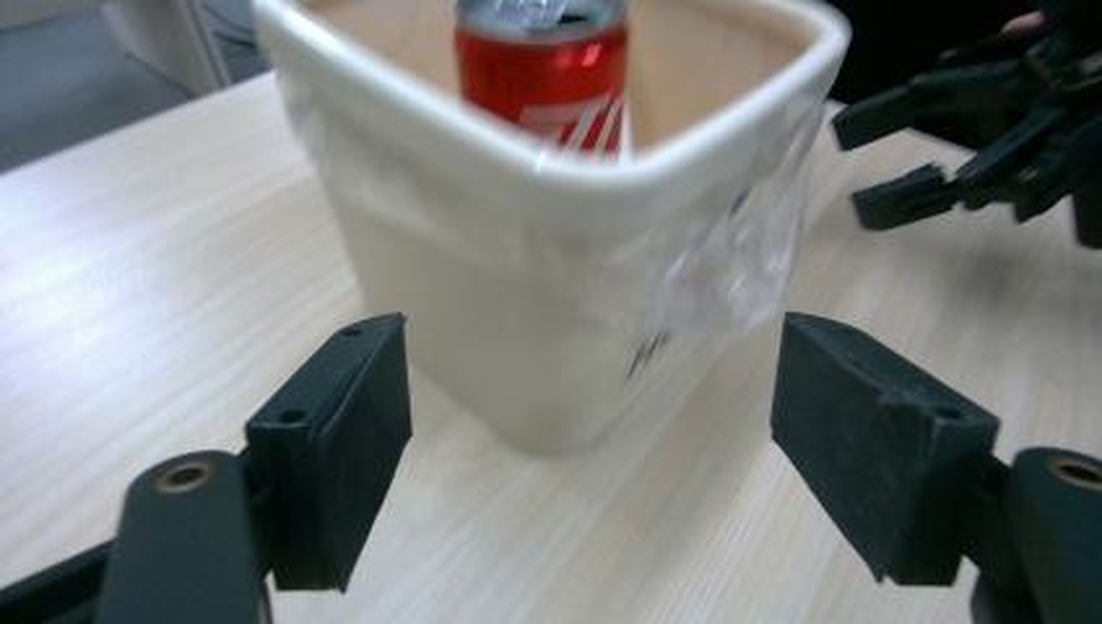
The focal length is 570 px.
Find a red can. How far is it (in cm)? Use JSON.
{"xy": [541, 48], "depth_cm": 16.6}
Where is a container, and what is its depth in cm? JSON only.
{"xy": [575, 269], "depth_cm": 14.7}
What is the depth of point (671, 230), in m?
0.15
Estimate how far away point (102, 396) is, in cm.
24.9
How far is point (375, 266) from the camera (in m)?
0.23
